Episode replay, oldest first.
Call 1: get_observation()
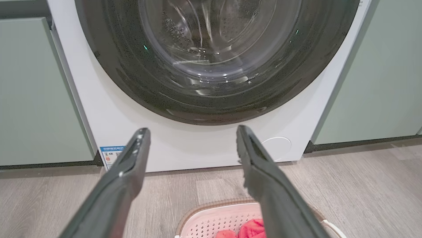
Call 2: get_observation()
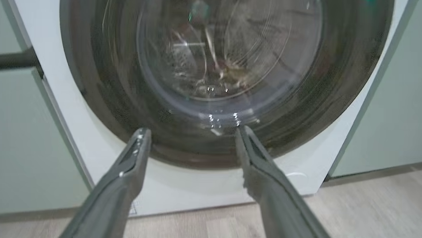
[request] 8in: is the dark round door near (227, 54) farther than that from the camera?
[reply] Yes.
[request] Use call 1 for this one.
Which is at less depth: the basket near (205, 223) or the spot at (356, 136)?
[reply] The basket near (205, 223).
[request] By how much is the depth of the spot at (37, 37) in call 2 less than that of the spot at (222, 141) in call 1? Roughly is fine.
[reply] 13in.
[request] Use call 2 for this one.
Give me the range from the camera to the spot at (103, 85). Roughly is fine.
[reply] 13in.
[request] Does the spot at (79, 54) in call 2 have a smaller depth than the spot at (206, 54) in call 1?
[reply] Yes.
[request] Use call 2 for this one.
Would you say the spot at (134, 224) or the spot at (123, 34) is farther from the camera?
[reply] The spot at (134, 224).
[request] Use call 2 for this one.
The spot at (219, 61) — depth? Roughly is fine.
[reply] 15in.
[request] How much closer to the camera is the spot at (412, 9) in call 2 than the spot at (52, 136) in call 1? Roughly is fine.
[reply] 6in.
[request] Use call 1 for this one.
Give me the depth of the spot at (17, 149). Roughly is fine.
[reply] 21in.
